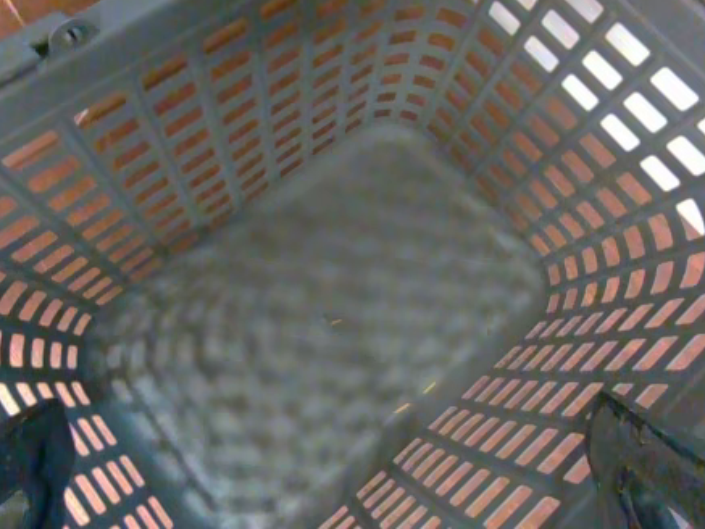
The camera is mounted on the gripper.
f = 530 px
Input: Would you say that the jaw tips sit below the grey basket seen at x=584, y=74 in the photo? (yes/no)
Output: Yes.
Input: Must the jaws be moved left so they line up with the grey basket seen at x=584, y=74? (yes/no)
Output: No.
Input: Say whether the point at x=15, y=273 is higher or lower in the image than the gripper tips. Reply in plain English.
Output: The point at x=15, y=273 is higher in the image.
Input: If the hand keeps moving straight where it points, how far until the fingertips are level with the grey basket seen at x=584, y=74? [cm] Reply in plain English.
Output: The approach depth from the fingertips to the grey basket seen at x=584, y=74 is about 25.5 centimetres.
